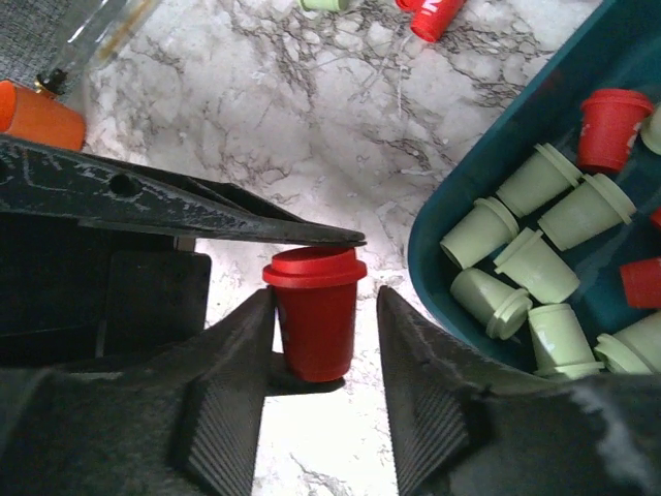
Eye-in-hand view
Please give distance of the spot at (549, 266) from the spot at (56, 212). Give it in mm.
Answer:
242 millimeters
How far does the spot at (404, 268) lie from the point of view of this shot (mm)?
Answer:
309 millimeters
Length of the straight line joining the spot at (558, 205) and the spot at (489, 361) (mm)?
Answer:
197 millimeters
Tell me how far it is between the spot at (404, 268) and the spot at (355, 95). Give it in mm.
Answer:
158 millimeters
